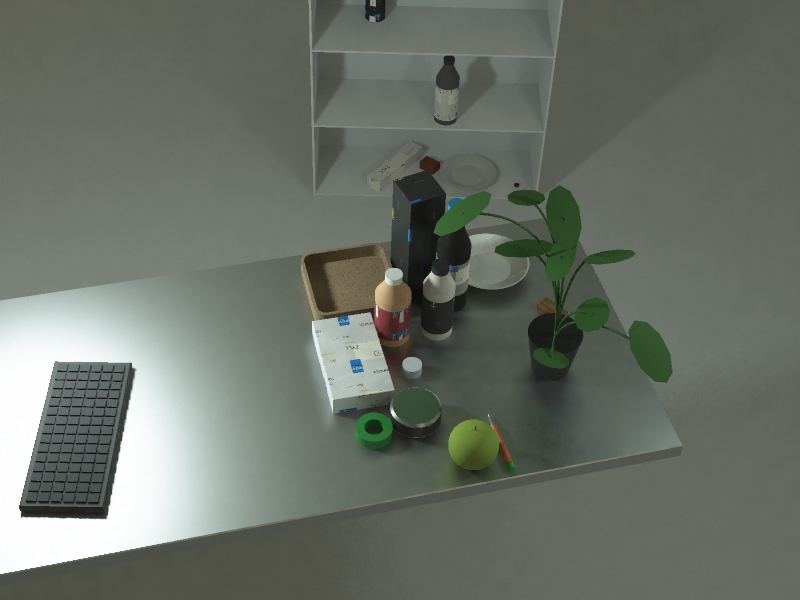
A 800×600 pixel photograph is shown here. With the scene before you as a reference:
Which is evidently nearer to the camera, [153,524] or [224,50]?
[153,524]

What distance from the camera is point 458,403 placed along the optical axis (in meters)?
2.23

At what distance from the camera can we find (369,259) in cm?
245.8

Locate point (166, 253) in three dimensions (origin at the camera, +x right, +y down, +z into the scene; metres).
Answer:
(-0.630, -0.126, 3.586)

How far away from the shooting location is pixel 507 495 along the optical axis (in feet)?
10.03

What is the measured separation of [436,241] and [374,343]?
8.78 inches

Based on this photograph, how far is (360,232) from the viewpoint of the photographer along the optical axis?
366.6cm

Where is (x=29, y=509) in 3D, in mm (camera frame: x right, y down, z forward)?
(-570, 322, 2043)

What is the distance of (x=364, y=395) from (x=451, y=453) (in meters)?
0.18

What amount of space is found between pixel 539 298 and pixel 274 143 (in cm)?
170.9

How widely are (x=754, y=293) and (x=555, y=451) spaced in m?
1.57

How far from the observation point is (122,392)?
7.229ft

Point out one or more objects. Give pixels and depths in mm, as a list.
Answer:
- can [415,412]: 2164 mm

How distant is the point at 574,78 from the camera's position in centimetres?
419.5

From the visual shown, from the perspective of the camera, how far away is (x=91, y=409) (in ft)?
7.13

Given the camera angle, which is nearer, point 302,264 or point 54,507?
point 54,507

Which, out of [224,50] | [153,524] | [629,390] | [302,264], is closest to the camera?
[153,524]

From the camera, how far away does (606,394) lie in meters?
2.25
